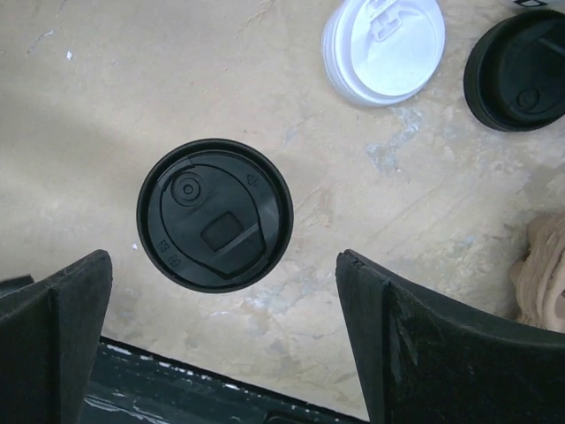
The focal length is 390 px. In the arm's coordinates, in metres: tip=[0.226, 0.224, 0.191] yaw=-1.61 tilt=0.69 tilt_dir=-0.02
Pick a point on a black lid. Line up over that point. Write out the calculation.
Black lid: at (214, 200)
Spot straight below the gripper: (226, 223)
Error right in the picture ~ -0.006 m
Error up in the picture ~ 0.012 m
Picture right, in the arm's axes = (cos(yaw), sin(yaw)) = (cos(-1.61), sin(-1.61)) = (-0.039, -0.999)
Picture up, in the arm's axes = (-sin(yaw), cos(yaw)) = (0.999, -0.039)
Move = error right * picture right + error up * picture up = -0.006 * (-0.039, -0.999) + 0.012 * (0.999, -0.039) = (0.012, 0.006) m
Goal = tip + move = (0.226, 0.224) + (0.012, 0.006) = (0.238, 0.230) m
Length of the move = sqrt(0.012**2 + 0.006**2) = 0.013 m
Lined up already (within 0.02 m)? 0.013 < 0.02, so yes
